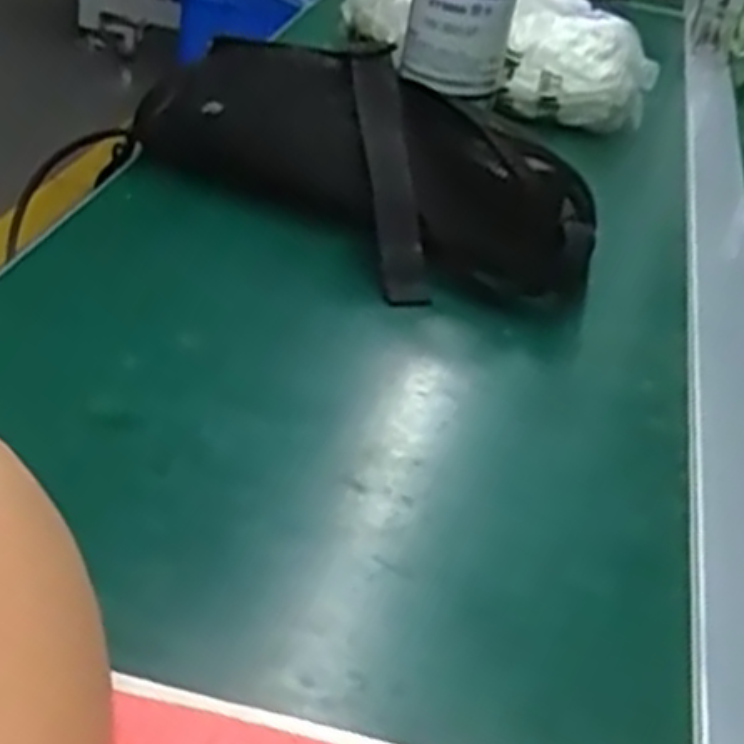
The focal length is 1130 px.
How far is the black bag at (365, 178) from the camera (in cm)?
65.8
